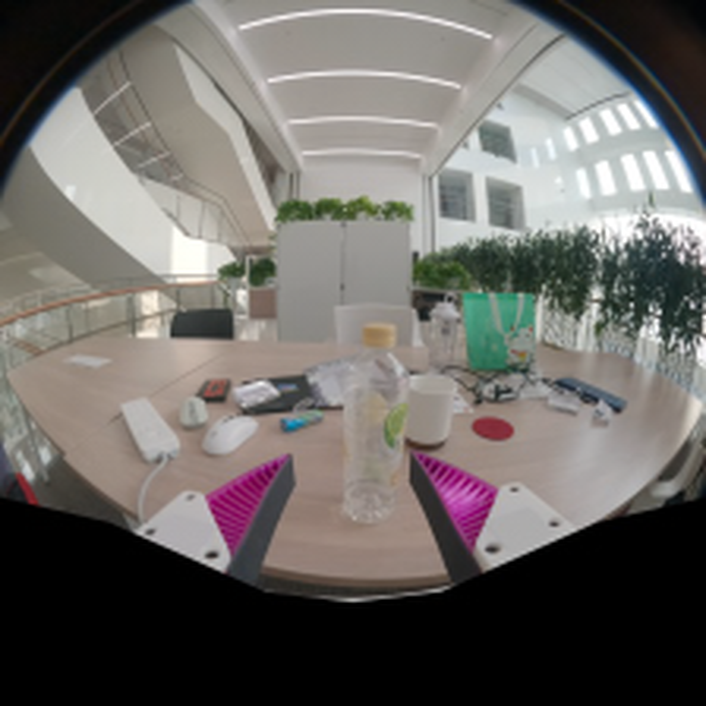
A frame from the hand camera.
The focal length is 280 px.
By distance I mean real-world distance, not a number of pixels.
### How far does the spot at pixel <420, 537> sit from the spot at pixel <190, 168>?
683.6 centimeters.

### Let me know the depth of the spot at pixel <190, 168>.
419.5 centimeters.

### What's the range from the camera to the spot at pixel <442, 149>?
535.5 centimeters.

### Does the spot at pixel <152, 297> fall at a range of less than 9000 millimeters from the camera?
Yes.

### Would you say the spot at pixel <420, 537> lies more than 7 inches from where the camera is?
Yes.

